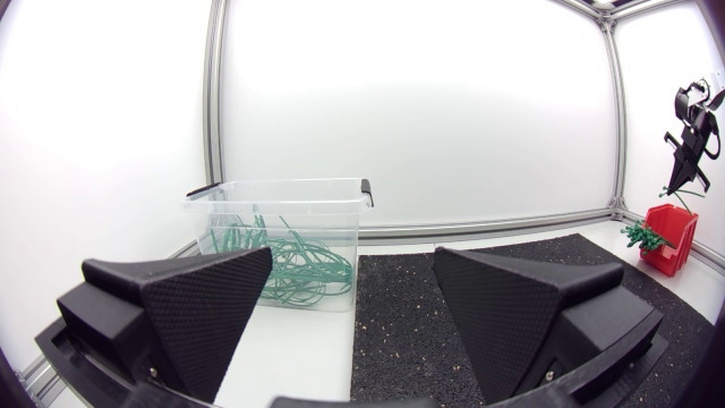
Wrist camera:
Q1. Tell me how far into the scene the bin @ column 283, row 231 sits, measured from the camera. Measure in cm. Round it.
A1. About 32 cm

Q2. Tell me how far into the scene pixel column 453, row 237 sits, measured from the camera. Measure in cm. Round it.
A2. About 60 cm

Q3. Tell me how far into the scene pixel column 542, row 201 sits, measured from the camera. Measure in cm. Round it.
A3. About 61 cm

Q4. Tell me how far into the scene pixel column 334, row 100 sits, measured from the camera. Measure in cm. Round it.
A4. About 60 cm

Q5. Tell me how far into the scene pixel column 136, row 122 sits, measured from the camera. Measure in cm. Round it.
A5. About 35 cm

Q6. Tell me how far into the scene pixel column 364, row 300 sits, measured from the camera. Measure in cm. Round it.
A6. About 36 cm

